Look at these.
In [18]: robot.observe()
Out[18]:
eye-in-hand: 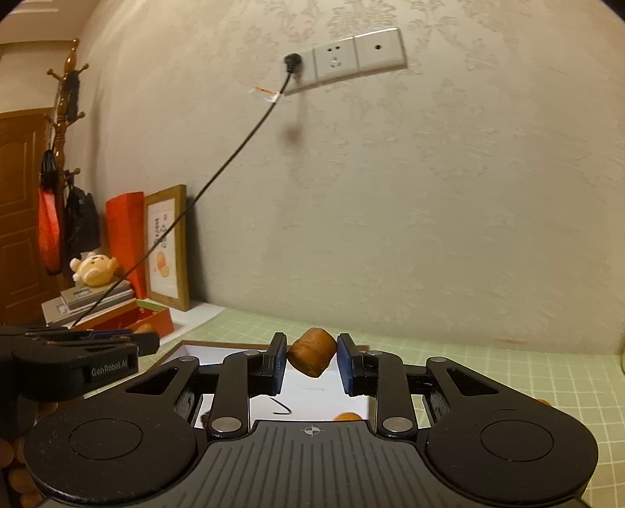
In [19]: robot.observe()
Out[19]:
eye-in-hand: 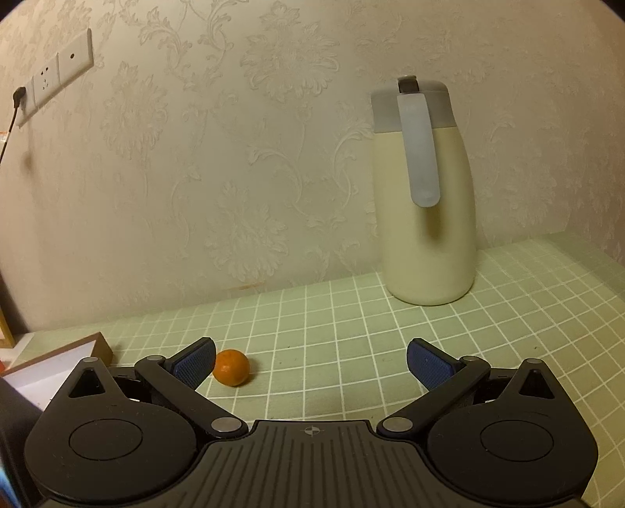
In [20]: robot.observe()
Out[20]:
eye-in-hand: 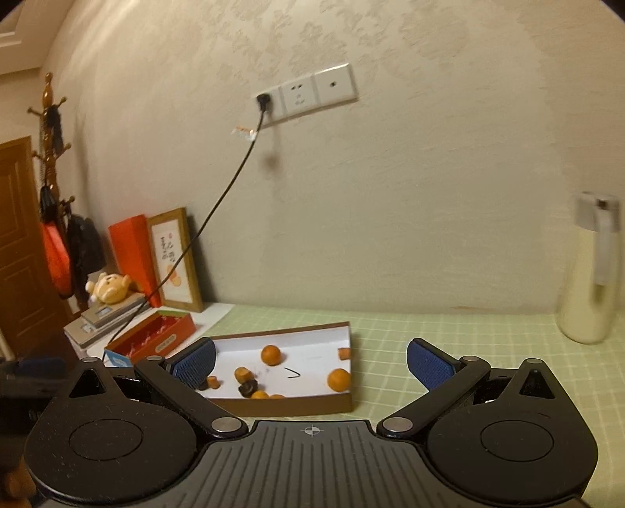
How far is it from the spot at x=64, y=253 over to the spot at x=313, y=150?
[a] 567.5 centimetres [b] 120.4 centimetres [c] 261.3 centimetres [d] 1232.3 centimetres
[b]
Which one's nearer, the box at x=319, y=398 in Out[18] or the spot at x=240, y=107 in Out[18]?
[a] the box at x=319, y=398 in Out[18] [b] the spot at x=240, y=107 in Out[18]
[a]
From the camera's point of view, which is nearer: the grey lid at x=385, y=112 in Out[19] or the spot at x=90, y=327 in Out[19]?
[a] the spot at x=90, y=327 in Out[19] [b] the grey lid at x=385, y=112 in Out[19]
[b]
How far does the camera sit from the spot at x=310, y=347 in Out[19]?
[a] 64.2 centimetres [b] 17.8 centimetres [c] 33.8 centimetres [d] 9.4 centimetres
[c]
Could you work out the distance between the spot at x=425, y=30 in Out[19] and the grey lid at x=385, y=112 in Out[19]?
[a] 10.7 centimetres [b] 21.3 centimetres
[b]
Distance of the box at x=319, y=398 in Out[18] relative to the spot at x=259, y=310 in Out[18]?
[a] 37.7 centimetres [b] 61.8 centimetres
[a]
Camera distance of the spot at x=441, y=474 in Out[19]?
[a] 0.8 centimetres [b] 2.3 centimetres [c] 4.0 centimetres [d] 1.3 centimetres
[c]
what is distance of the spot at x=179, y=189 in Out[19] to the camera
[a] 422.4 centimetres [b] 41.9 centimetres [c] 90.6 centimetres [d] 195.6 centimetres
[b]
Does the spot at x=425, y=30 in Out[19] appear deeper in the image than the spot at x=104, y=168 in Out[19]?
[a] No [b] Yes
[a]
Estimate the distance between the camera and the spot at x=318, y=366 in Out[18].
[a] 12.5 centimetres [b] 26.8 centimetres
[a]
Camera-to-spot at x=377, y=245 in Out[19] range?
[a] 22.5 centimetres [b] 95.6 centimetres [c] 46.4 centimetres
[c]
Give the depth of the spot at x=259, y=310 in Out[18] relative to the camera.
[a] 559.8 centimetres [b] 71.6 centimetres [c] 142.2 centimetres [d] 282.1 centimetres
[b]
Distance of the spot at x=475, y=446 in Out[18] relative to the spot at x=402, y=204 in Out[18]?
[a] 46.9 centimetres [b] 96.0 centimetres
[a]
